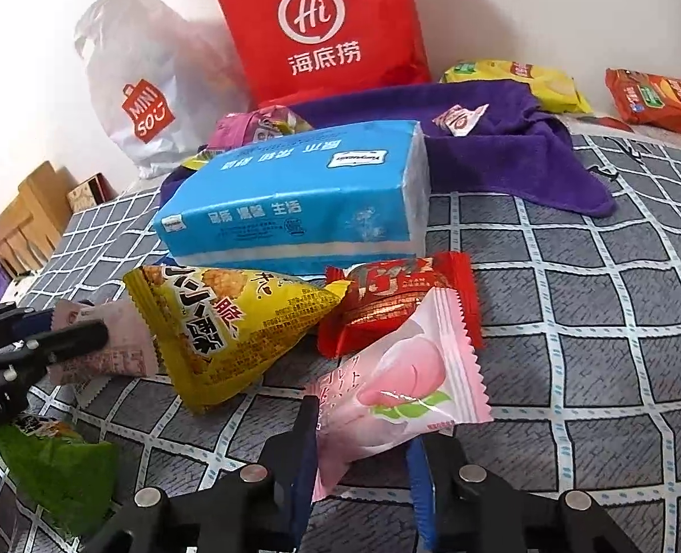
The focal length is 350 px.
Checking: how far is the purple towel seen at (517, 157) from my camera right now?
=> About 195 mm.
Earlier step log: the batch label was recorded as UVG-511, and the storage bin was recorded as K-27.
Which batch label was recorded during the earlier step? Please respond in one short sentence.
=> The recorded batch label was UVG-511.
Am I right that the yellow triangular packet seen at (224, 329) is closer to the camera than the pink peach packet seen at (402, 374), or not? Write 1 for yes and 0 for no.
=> 0
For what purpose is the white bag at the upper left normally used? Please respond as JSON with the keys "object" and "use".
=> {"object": "white bag", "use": "carrying purchased goods"}
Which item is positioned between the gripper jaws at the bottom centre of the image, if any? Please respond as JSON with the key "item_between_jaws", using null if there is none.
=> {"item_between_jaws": "pink packet with a peach picture"}
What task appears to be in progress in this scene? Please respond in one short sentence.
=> The robot appears to be picking up small packaged items from a cloth-covered surface.
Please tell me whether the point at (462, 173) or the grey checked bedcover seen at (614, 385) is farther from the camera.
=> I think the point at (462, 173).
